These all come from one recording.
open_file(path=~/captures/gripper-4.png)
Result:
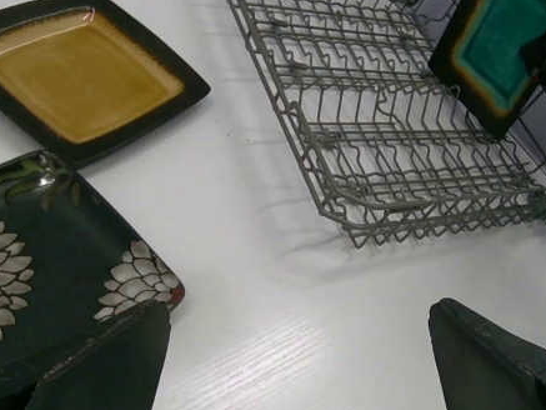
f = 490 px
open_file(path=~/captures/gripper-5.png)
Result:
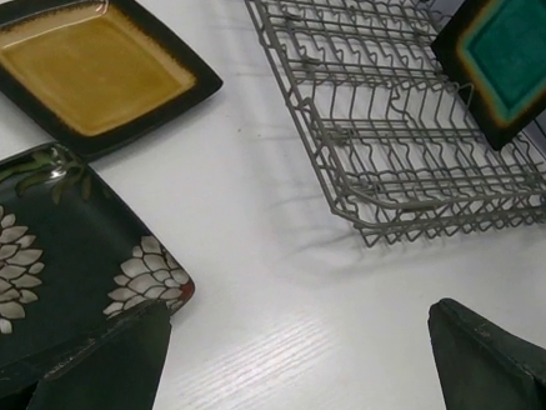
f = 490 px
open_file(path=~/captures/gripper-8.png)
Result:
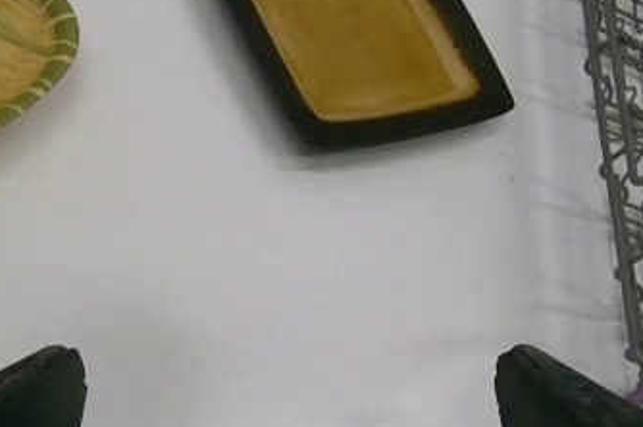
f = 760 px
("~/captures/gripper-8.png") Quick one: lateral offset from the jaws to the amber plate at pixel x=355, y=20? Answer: 3.3 centimetres to the right
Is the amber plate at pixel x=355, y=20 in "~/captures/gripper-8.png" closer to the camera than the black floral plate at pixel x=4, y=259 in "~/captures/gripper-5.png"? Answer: No
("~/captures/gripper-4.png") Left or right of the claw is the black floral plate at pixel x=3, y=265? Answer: Left
